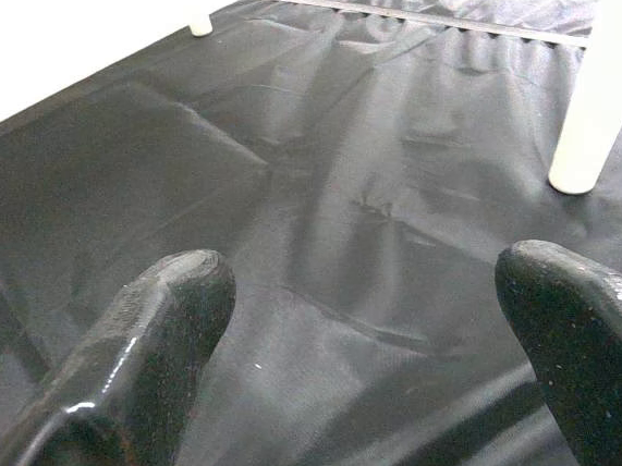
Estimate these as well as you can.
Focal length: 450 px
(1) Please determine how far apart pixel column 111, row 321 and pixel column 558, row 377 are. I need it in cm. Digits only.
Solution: 7.6
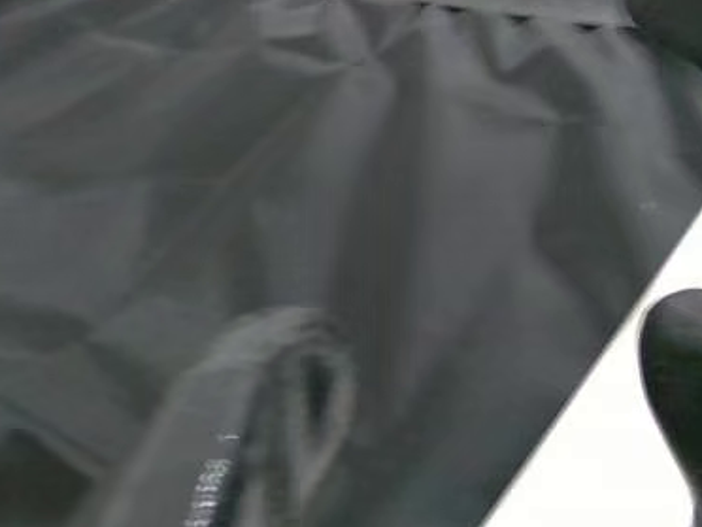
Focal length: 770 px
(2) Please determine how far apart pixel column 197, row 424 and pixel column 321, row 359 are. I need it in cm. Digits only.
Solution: 2.7
